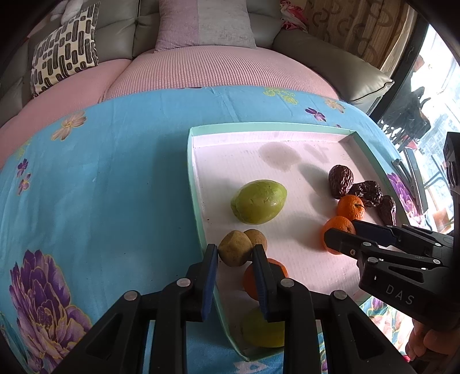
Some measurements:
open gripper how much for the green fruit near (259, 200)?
The width across the green fruit near (259, 200) works out to 4.7 centimeters.
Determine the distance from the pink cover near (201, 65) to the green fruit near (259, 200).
The straight-line distance between the pink cover near (201, 65) and the green fruit near (259, 200) is 42.2 centimeters.
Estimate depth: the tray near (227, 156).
The tray near (227, 156) appears at a camera distance of 20.5 centimeters.
